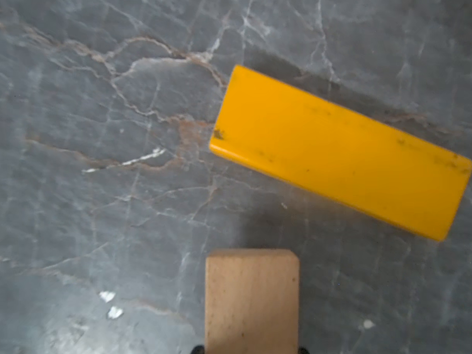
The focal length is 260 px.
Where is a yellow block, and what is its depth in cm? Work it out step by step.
Position in the image: (285, 132)
Endpoints: (222, 107), (459, 202)
Apparent size = √((459 - 222)² + (202 - 107)²) = 255 px
Physical size ≈ 8.7 cm
Depth = focal length × physical size / apparent size = 260 × 8.7 / 255 = 8.9 cm
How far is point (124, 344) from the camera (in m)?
0.107
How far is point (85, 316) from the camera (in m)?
0.107
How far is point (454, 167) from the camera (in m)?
0.088
